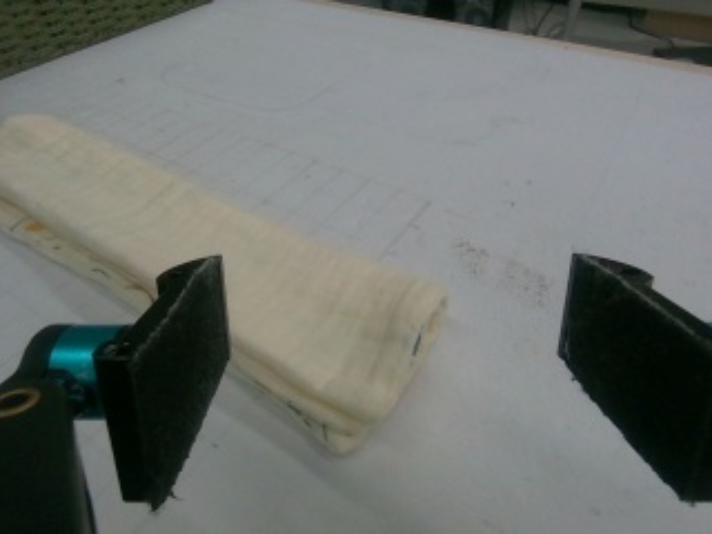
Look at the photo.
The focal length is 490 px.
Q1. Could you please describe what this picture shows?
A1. A folded cream-coloured cloth lies on a white surface with faint pencil-like lines, seen between the two black jaws of a gripper.

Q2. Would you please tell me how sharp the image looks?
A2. Slightly soft and grainy

Q3. What's the camera depth reading for the towel at [150, 223], in millimetres?
A3. 226 mm

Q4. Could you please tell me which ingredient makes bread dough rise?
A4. Yeast

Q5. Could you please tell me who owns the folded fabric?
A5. I can't tell who owns it from the photo.

Q6. What is the distance between the towel at [150, 223] and point [463, 225], measured point to point, in millimetres?
A6. 156 mm

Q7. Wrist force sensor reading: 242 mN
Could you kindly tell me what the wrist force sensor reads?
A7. 242 mN

